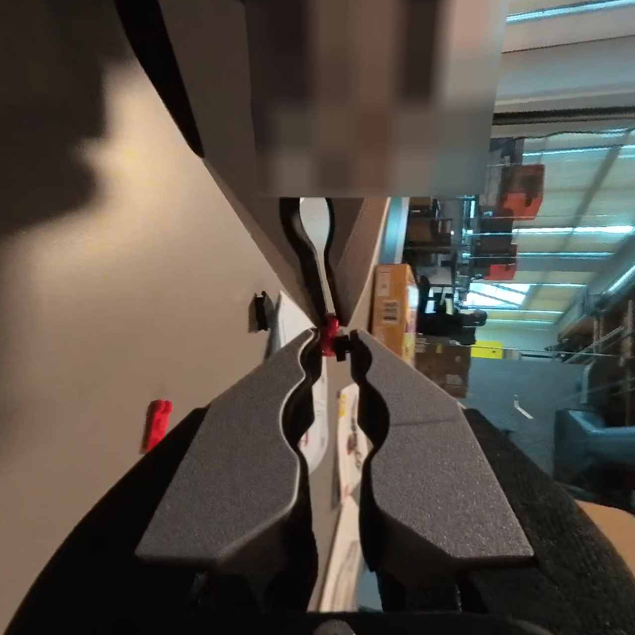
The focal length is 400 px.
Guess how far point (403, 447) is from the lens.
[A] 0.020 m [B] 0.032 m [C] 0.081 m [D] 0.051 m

[C]

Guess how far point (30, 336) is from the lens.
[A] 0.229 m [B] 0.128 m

[B]

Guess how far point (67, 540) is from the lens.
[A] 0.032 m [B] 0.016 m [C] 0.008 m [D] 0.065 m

[D]

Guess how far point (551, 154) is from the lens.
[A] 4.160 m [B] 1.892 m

[A]

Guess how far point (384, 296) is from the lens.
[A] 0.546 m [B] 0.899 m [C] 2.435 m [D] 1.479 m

[A]

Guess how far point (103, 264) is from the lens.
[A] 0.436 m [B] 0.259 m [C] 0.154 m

[C]

